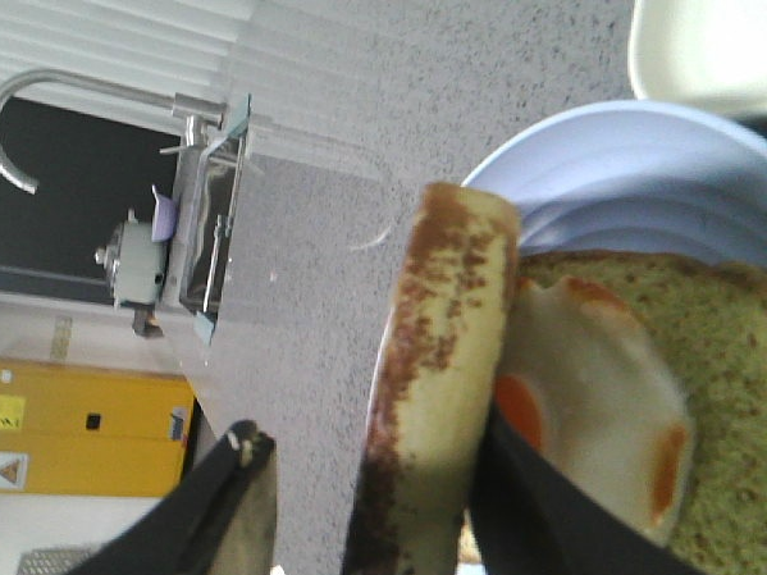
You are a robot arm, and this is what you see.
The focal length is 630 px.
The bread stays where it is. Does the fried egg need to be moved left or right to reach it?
left
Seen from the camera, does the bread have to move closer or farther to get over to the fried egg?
farther
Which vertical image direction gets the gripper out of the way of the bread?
down
